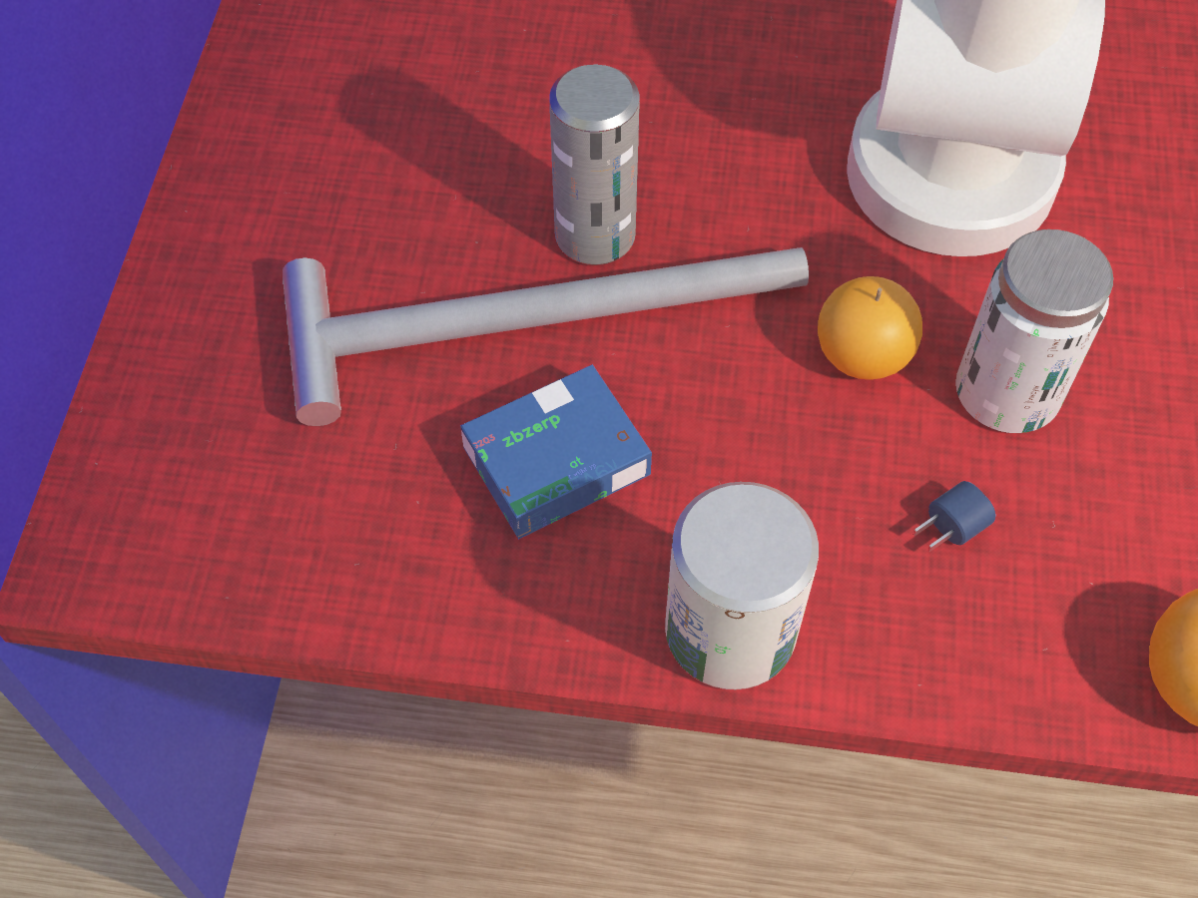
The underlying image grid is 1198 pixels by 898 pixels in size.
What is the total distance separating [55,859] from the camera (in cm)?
141.8

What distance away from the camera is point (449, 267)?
39.09 inches

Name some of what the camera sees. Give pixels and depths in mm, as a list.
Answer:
- can (594, 163): 904 mm

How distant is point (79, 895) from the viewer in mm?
1401

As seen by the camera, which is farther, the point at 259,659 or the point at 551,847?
the point at 551,847

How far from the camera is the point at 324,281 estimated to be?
968mm

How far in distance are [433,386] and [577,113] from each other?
7.52 inches

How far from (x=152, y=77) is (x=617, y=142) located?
33.4 centimetres

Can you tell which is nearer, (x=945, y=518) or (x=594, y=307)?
(x=945, y=518)

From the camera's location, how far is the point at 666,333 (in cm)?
96.6

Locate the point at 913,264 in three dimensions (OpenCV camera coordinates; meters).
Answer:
(0.206, -0.120, 0.994)

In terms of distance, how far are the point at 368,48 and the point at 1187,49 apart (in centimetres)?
58.8

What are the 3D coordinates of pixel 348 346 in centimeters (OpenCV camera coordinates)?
(-15.5, -6.3, 94.0)

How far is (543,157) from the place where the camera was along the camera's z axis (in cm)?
104.2

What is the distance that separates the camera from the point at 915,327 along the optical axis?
912mm

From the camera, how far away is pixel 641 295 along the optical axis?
95.5cm

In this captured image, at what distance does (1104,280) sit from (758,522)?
242 millimetres

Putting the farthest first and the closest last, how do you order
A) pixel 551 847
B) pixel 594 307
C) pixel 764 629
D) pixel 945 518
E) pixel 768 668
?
1. pixel 551 847
2. pixel 594 307
3. pixel 945 518
4. pixel 768 668
5. pixel 764 629
